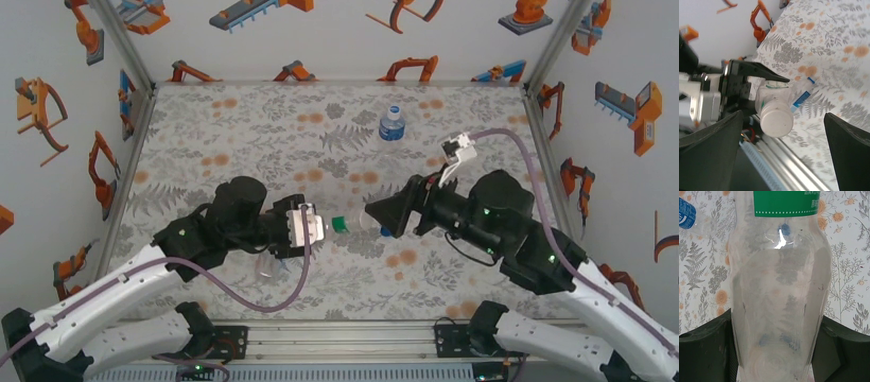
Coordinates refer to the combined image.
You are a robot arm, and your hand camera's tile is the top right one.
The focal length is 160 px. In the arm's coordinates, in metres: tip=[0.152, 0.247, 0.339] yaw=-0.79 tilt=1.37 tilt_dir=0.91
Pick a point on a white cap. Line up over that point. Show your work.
White cap: pixel (776, 121)
Spot straight below the gripper: (856, 151)
Offset right in the image ~ -0.026 m
Offset up in the image ~ 0.005 m
Image right, in the arm's axes = (cos(yaw), sin(yaw)) = (cos(-0.79), sin(-0.79)) = (0.704, -0.710)
Image up, in the arm's axes = (-sin(yaw), cos(yaw)) = (0.710, 0.704)
Move = offset right * image right + offset up * image up = -0.026 * (0.704, -0.710) + 0.005 * (0.710, 0.704) = (-0.015, 0.022) m
Goal = tip + move = (0.152, 0.247) + (-0.015, 0.022) = (0.137, 0.269) m
Distance to move = sqrt((-0.015)**2 + 0.022**2) = 0.027 m
Already lined up (within 0.02 m)? 0.027 >= 0.02, so no
